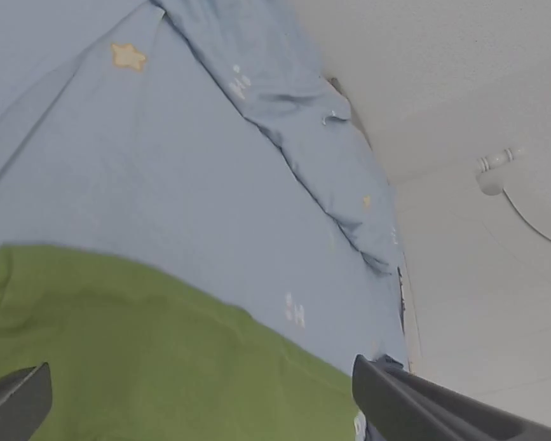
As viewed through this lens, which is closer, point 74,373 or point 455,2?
point 74,373

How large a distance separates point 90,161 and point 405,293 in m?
1.083

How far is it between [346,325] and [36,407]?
0.493 m

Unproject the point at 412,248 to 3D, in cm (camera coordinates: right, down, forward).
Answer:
(48.8, 9.9, 116.7)

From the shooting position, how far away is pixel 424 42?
52.35 inches

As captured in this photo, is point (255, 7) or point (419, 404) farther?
point (255, 7)

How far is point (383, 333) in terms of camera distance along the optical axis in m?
0.723

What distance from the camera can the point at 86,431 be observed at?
4.80 inches

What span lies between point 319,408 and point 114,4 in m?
0.465

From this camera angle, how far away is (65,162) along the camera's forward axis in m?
0.160

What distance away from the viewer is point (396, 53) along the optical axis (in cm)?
137.7

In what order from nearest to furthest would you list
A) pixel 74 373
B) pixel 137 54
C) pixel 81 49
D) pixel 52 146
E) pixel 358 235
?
pixel 74 373, pixel 52 146, pixel 81 49, pixel 137 54, pixel 358 235

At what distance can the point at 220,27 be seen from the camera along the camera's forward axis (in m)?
0.359

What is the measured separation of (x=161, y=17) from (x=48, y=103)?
8.23 inches

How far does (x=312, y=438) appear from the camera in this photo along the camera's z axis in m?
0.325

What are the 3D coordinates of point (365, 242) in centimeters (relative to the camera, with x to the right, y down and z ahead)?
(19.0, 4.6, 69.8)

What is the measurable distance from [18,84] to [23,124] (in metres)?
0.027

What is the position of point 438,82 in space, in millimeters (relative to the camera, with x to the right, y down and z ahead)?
(800, -640, 1470)

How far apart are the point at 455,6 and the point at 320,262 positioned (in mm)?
1387

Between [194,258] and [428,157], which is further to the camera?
[428,157]

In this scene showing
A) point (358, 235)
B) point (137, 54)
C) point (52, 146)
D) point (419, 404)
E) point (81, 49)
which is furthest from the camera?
point (358, 235)

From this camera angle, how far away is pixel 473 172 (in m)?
1.197

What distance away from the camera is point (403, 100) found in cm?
156.5
